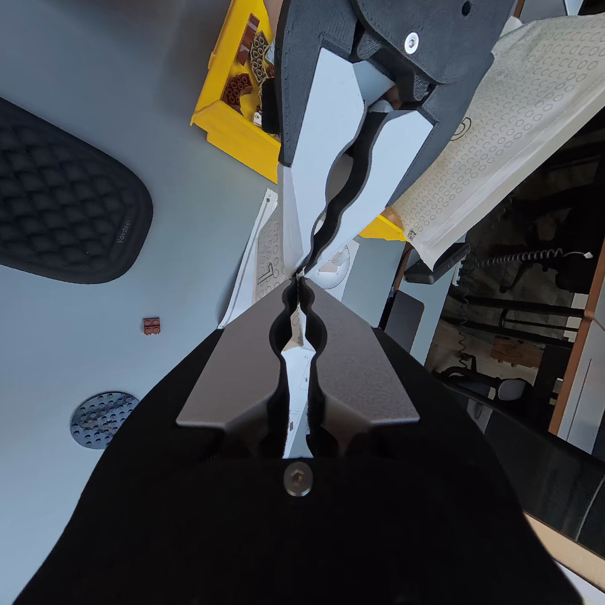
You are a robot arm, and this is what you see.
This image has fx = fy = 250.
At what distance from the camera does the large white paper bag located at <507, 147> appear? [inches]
around 9.9 inches
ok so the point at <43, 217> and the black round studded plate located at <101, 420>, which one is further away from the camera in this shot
the black round studded plate located at <101, 420>
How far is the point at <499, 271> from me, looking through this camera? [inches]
around 87.8 inches
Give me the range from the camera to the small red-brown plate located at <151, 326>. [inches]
around 11.2 inches
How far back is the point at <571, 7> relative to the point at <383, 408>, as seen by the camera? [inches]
around 19.1 inches
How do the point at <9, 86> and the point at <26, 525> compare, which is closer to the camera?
the point at <9, 86>
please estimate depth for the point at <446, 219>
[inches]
around 11.2 inches
